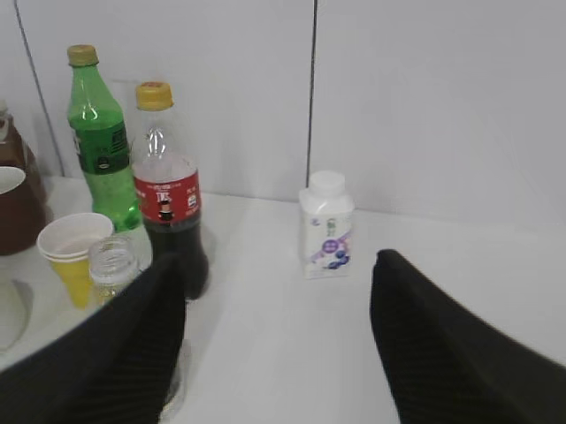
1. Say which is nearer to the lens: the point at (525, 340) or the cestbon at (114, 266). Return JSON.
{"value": "cestbon at (114, 266)"}
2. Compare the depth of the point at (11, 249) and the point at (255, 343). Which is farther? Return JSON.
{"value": "point at (11, 249)"}
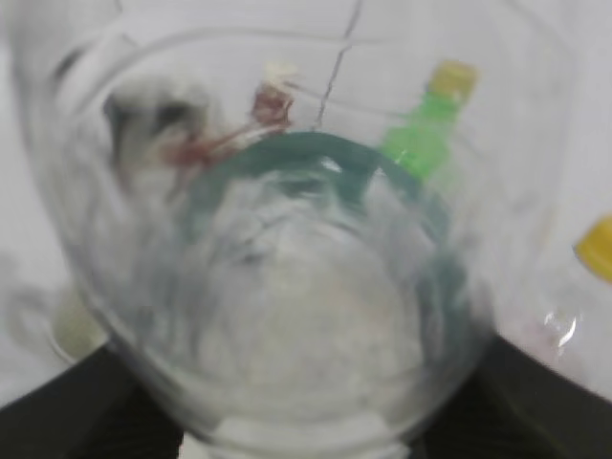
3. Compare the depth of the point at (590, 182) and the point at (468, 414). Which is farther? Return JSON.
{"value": "point at (590, 182)"}
